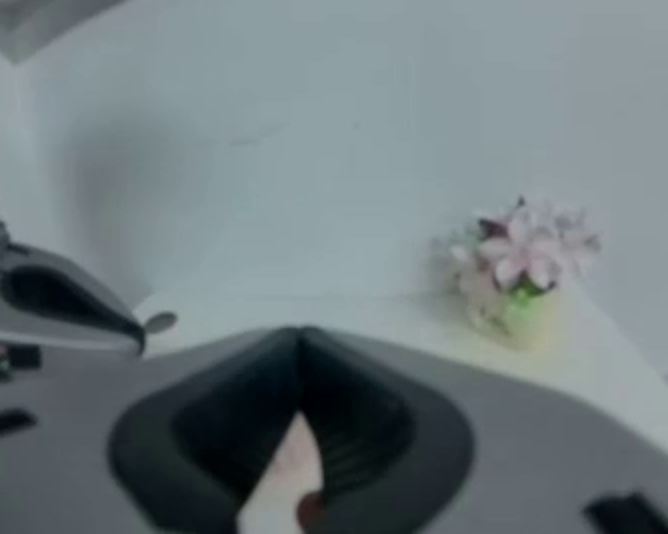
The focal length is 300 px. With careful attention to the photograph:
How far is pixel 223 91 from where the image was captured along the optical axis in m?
0.393

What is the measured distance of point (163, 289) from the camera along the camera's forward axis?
24.13 inches

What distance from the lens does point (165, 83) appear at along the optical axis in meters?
0.393

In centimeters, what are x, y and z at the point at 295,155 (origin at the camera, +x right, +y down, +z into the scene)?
(-5.8, -16.8, 43.1)

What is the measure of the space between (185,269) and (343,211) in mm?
345

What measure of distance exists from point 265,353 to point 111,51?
24.74 inches

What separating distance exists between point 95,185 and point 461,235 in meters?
0.721

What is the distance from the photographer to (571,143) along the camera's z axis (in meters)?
0.379

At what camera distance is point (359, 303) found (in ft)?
1.722

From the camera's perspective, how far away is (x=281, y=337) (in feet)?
0.350

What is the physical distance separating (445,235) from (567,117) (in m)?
0.262

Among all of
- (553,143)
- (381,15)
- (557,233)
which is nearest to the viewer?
(557,233)

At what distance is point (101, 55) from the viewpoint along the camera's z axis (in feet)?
1.223

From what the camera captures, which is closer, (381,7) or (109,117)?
(381,7)

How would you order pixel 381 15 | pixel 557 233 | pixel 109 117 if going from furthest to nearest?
pixel 109 117, pixel 381 15, pixel 557 233

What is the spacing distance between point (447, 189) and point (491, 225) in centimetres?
10.9

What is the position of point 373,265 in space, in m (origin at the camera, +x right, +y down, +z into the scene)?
(0.064, -0.002, 0.505)

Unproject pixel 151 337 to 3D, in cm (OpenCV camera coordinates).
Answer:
(-31.3, 13.7, 48.5)

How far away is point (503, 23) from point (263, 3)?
356 millimetres

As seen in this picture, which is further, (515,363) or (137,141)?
(137,141)

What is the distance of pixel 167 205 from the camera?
506 mm

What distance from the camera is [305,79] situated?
1.229 feet
